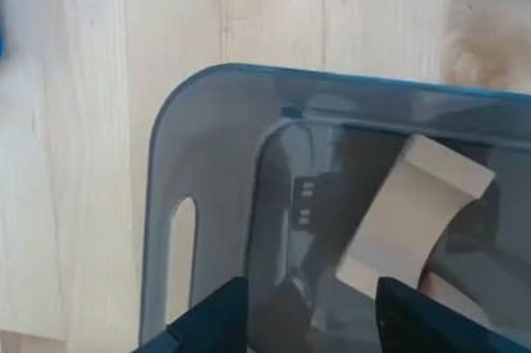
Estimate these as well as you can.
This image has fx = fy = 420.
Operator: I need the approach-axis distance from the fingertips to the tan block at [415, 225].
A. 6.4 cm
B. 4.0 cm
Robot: A
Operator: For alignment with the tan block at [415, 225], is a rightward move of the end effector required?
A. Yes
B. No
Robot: A
